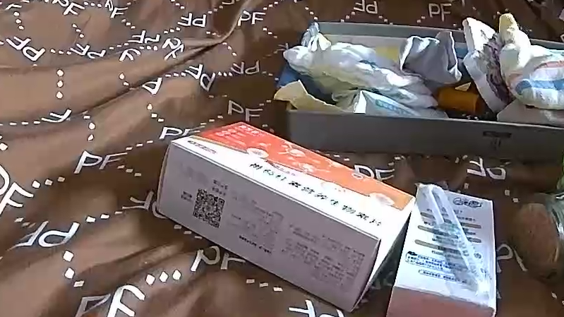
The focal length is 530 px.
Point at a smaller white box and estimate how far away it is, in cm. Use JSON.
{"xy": [440, 309], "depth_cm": 25.0}
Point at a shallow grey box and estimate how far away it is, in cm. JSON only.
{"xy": [322, 131], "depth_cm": 41.6}
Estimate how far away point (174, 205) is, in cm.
29.2
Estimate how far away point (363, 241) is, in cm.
25.2
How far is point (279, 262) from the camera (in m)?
0.273
